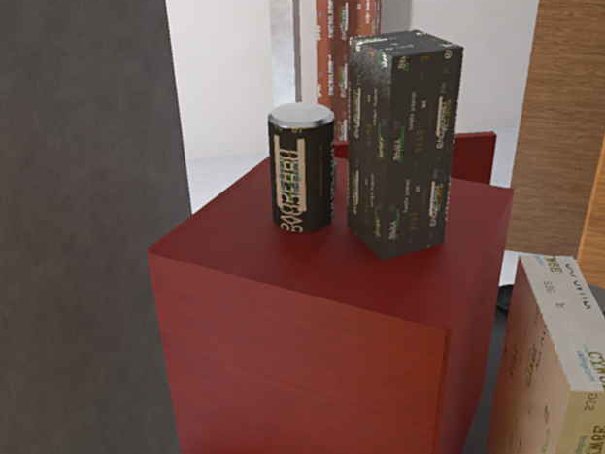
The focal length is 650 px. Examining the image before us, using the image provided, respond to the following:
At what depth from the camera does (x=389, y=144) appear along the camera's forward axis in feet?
1.86

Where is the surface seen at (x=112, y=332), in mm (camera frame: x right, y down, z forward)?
(-297, 165, 1021)

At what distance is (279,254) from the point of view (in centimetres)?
64.2

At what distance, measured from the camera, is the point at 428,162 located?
596 millimetres

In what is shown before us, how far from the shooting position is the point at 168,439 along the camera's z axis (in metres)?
1.27

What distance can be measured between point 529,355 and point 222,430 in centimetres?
34.7

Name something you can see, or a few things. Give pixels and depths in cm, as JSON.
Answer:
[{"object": "can", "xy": [301, 166], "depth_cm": 63.3}, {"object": "box", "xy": [557, 403], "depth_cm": 52.8}]

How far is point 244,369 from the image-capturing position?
2.192ft

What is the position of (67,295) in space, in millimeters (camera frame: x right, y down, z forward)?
(-321, 93, 898)

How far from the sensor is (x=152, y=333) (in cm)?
115.2

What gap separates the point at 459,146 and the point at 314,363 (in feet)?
1.42

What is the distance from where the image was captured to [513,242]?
2.60 m

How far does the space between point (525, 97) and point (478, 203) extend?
1756 millimetres

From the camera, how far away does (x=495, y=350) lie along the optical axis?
1.00 metres

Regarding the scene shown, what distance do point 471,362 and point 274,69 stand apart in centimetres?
202.3
